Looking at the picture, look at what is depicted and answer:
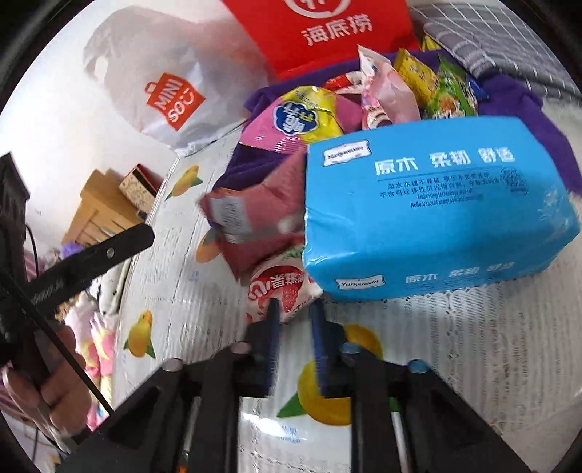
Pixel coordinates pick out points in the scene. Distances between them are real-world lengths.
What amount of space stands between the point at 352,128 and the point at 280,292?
14.5 centimetres

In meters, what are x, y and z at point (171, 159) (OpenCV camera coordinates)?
(-0.386, -0.275, 0.581)

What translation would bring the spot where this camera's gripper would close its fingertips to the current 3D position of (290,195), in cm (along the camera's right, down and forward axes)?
(-0.4, -7.0, 1.4)

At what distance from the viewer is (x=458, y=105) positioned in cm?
10.9

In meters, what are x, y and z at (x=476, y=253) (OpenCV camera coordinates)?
(0.076, 0.002, 0.072)

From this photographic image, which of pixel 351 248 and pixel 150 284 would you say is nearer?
pixel 351 248

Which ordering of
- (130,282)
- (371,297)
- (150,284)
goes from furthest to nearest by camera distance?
(130,282) > (150,284) > (371,297)

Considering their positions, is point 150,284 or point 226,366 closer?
point 226,366

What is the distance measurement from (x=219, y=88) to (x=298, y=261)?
29.8 centimetres

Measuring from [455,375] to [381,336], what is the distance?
0.179 feet

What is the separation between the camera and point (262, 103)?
26.4cm

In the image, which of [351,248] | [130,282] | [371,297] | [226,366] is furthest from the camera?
[130,282]

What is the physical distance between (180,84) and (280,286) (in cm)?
33.5

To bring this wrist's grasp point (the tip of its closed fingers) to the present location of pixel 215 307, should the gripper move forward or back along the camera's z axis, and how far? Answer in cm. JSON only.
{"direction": "forward", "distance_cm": 5.4}

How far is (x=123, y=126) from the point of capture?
0.44m

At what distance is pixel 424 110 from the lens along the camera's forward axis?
0.15 metres

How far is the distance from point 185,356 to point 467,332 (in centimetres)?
22.3

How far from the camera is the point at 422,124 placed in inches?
3.86

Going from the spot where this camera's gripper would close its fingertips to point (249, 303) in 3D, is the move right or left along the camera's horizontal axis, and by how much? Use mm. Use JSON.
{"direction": "left", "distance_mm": 33}

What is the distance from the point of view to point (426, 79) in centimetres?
13.8

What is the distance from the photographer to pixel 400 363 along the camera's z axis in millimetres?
106

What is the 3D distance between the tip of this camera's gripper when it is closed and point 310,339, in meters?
0.03

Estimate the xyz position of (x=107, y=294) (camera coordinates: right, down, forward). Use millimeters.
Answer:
(-855, 213, 732)

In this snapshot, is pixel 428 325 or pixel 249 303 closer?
pixel 428 325

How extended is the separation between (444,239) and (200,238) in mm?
231

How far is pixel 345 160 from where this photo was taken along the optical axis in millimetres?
110

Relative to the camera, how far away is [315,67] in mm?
251
